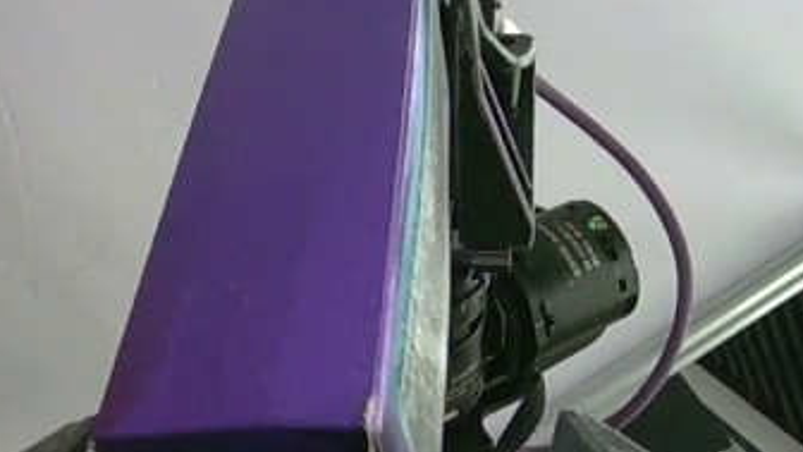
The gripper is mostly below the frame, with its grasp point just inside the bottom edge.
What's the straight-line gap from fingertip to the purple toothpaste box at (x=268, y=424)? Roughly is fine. approximately 4 centimeters
